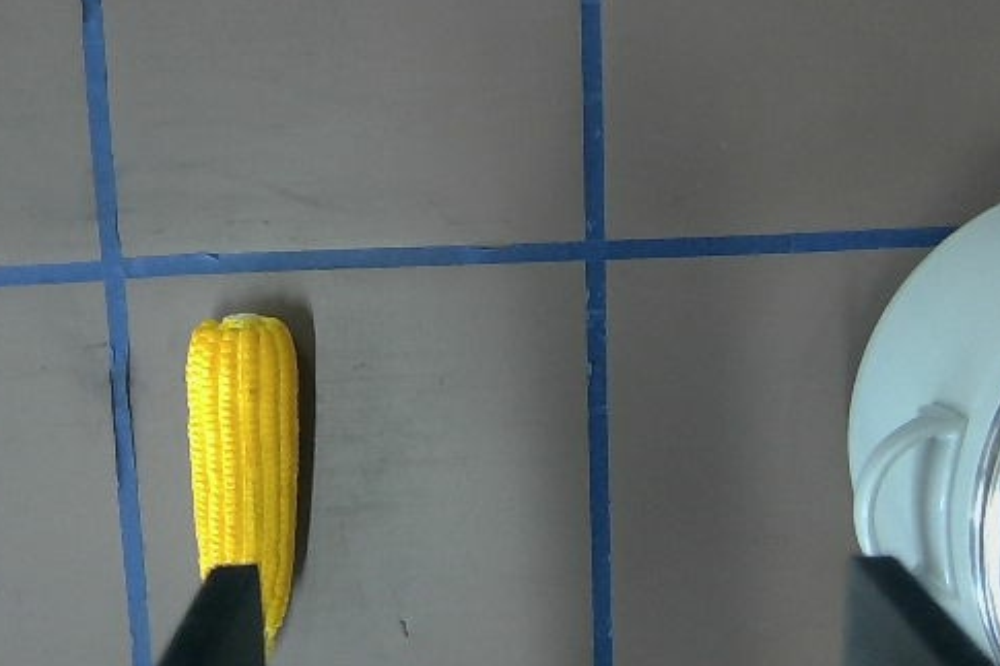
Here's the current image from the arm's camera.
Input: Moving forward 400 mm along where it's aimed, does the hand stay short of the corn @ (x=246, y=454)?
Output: No
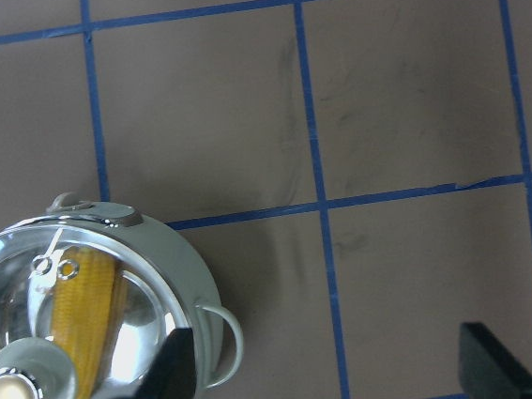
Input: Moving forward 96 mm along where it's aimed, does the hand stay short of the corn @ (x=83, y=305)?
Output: Yes
